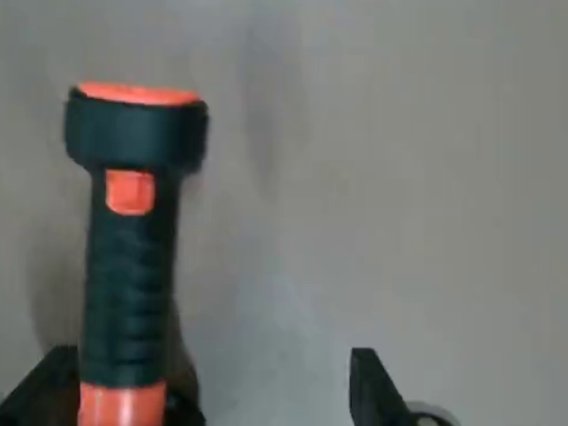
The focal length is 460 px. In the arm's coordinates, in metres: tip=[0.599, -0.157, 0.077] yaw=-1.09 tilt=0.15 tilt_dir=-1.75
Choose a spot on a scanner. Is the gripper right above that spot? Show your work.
Scanner: pixel (131, 269)
Going straight down, the gripper lands at: (209, 273)
Offset right in the picture ~ -0.028 m
Offset up in the picture ~ 0.028 m
Picture right, in the arm's axes = (cos(yaw), sin(yaw)) = (cos(-1.09), sin(-1.09)) = (0.462, -0.887)
Picture up, in the arm's axes = (-sin(yaw), cos(yaw)) = (0.887, 0.462)
Move = offset right * picture right + offset up * picture up = -0.028 * (0.462, -0.887) + 0.028 * (0.887, 0.462) = (0.012, 0.038) m
New position = tip + move = (0.599, -0.157) + (0.012, 0.038) = (0.611, -0.119) m
Distance to move = sqrt(0.012**2 + 0.038**2) = 0.040 m
Lined up (within 0.02 m)? 0.040 >= 0.02, so no
